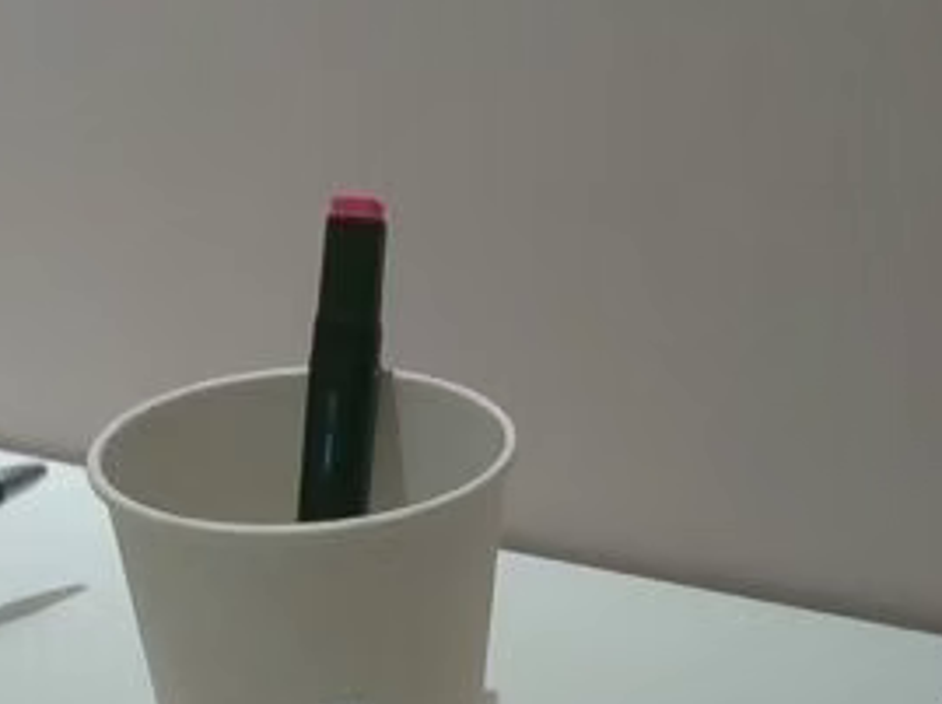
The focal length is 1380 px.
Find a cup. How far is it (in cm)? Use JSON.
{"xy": [271, 621], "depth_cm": 25.7}
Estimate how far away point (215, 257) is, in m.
0.49
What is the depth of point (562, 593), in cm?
46.4
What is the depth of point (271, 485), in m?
0.33
